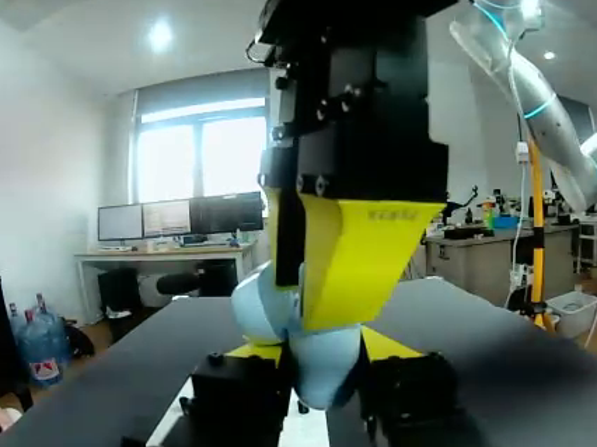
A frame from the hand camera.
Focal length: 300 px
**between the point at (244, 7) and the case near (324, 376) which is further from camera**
the point at (244, 7)

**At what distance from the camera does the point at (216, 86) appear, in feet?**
9.2 feet

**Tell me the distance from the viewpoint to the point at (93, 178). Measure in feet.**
8.1 feet

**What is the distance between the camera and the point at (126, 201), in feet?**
9.1 feet

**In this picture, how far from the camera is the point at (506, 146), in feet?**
8.5 feet

